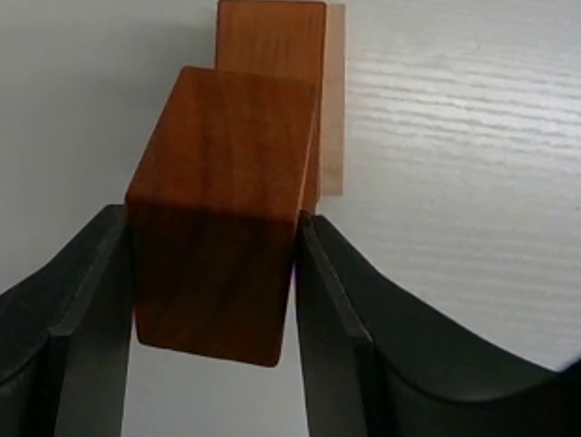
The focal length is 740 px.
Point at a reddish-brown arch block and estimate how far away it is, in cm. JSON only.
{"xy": [216, 190], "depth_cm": 12.8}
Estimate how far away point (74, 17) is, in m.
0.311
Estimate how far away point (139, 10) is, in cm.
30.7
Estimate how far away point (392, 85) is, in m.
0.296
